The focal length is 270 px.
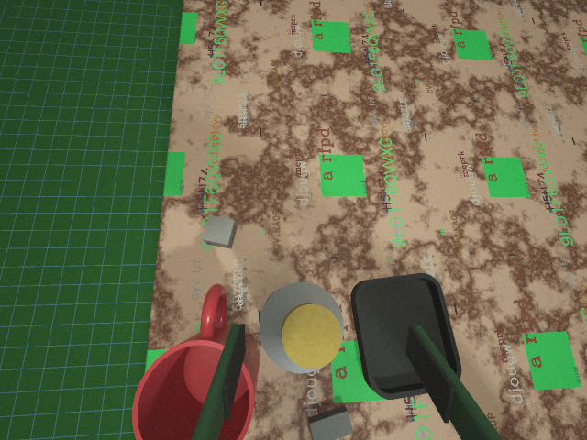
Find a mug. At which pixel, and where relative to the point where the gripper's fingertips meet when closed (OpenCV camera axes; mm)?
(190, 379), offset (-109, 88, 116)

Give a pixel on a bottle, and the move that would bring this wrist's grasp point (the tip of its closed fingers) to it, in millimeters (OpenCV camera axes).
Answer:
(301,327), offset (-12, -3, 5)

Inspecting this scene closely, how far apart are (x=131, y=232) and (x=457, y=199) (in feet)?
3.031

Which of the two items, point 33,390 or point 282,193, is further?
point 33,390

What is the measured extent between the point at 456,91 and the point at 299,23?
0.232 meters

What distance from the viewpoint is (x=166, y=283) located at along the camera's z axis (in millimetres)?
270

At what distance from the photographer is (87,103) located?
3.283 ft

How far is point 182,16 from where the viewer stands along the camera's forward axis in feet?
1.180

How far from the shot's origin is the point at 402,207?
314mm

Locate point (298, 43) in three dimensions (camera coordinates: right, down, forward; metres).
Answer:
(0.007, -0.236, 0.364)

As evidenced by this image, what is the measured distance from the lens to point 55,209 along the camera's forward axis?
0.890m

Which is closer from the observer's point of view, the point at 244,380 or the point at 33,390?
the point at 244,380

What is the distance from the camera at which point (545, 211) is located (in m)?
0.329

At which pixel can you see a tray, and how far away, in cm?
(392, 327), 27.5 cm

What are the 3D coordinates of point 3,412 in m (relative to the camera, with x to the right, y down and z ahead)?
(-0.787, 0.521, 0.737)

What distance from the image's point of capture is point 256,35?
14.24 inches

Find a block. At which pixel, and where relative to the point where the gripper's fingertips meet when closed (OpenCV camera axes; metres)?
(330, 424), offset (0.017, 0.124, 0.109)

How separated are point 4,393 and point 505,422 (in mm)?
1148

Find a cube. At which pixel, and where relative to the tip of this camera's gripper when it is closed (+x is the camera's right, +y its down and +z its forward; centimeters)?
[219, 232], offset (-8.7, -4.5, 13.2)

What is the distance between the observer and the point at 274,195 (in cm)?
30.4

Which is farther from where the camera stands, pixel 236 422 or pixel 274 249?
pixel 274 249

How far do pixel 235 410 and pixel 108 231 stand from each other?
0.874 metres
